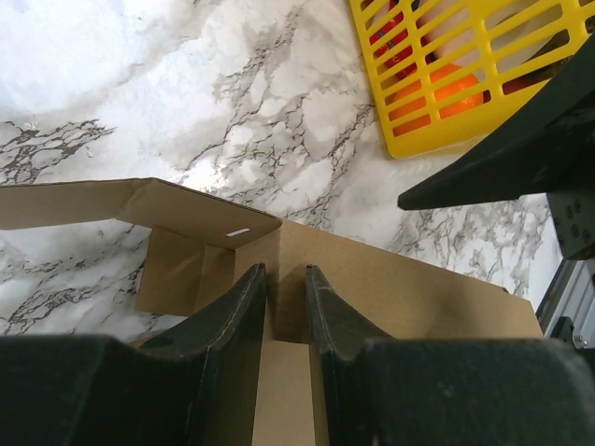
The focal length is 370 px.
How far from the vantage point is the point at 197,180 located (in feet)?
0.767

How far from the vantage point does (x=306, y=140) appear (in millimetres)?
291

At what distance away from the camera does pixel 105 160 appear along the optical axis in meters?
0.204

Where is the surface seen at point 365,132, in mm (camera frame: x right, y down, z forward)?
(62, -82, 333)

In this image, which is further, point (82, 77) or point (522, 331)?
point (522, 331)

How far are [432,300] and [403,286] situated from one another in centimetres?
2.2

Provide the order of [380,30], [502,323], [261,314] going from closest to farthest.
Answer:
[261,314] < [502,323] < [380,30]

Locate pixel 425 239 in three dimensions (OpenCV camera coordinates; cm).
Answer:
(12.5, 1.6, 35.7)

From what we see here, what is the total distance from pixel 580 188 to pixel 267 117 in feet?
0.646

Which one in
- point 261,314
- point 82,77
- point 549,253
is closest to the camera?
point 261,314

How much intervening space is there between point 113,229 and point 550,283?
0.549 m

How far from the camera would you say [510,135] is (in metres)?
0.158

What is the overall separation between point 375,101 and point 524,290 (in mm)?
314

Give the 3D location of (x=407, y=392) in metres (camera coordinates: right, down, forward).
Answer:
(0.009, 0.014, 0.030)

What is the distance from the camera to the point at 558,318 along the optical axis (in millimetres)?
491

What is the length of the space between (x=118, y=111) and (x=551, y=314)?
555 mm

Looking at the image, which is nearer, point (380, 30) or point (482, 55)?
point (482, 55)

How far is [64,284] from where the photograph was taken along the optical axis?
18.4 centimetres

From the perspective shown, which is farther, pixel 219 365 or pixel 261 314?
pixel 261 314

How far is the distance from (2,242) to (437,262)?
0.339 meters

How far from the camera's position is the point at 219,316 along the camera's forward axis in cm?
9.0

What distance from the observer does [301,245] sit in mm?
155

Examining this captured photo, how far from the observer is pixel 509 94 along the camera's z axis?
0.763ft
